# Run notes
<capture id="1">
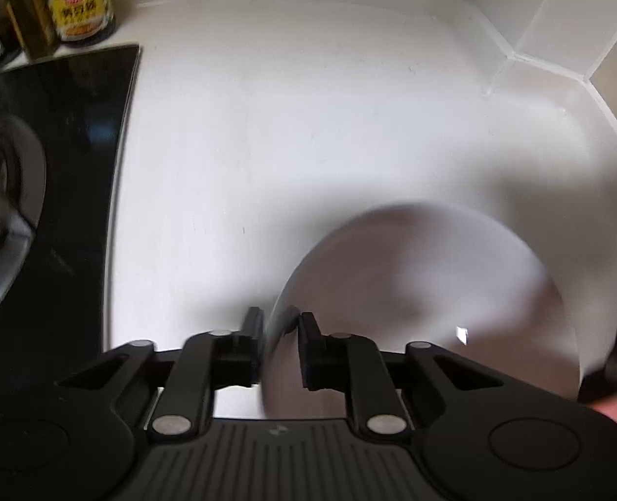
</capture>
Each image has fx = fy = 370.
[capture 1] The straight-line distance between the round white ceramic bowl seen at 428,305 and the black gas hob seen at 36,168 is 27 cm.
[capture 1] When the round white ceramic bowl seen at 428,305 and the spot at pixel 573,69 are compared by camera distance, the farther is the spot at pixel 573,69.
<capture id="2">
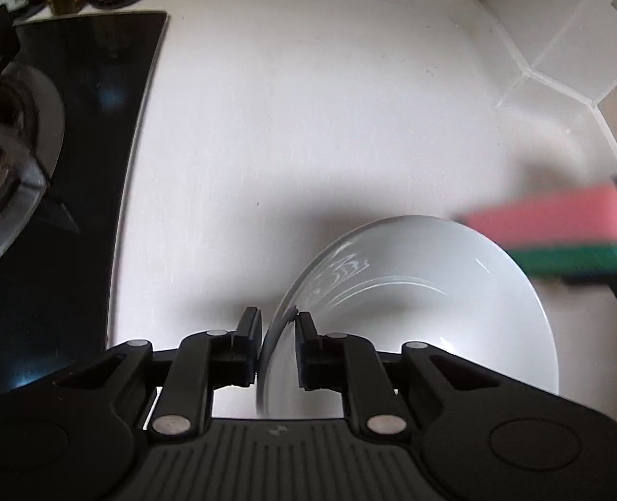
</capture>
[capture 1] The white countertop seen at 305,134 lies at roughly 26 cm from the camera.
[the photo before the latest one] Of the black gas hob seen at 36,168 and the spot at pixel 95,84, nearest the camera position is the black gas hob seen at 36,168.
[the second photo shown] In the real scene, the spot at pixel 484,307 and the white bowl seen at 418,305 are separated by 4 cm, point to point.
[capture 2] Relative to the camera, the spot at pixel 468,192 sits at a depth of 28 cm.
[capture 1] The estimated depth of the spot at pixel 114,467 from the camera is 5 cm.
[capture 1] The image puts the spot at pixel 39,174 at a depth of 20 cm.
